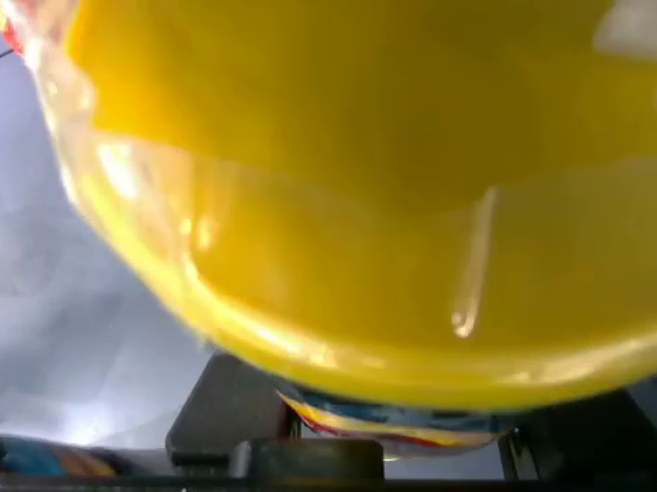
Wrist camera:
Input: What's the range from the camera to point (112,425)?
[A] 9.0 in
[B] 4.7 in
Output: A
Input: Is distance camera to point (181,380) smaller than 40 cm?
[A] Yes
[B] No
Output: A
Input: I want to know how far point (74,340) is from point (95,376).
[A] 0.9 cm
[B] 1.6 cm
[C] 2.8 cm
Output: C
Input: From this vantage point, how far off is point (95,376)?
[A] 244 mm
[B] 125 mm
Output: A
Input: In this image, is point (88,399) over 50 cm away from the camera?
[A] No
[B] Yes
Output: A
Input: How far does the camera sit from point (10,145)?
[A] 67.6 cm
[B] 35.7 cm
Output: B
